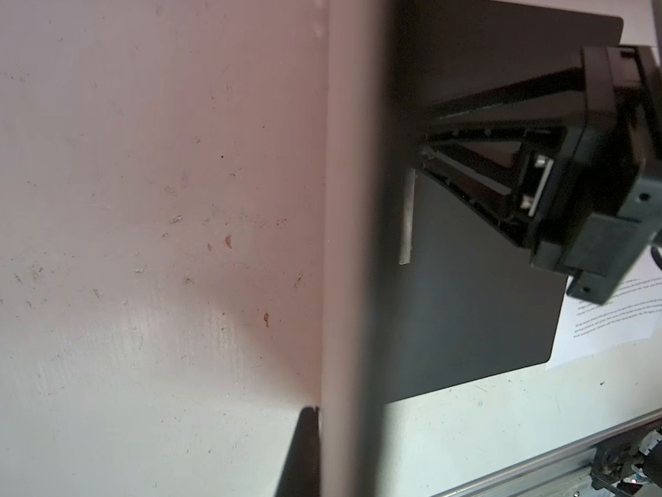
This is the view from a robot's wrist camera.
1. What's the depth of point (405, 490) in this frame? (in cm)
38.7 centimeters.
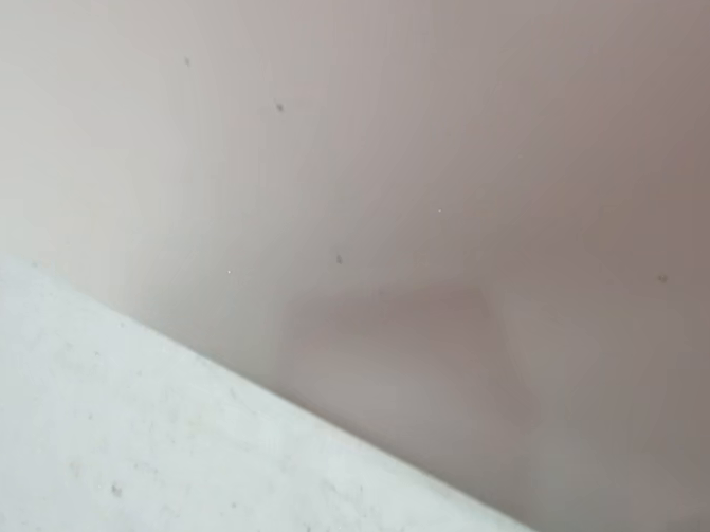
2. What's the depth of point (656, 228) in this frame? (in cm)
9.8 centimeters.
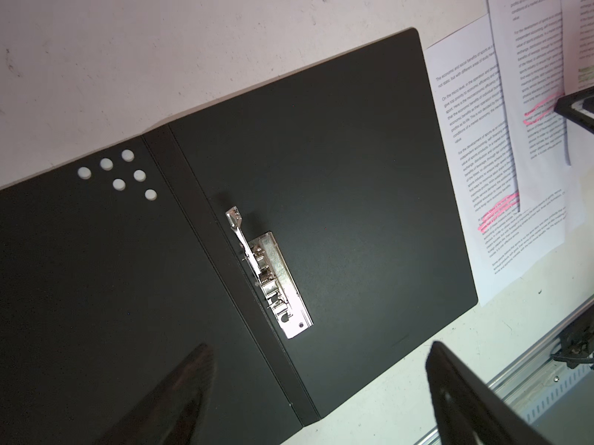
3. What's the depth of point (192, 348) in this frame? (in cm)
22.9 centimeters.
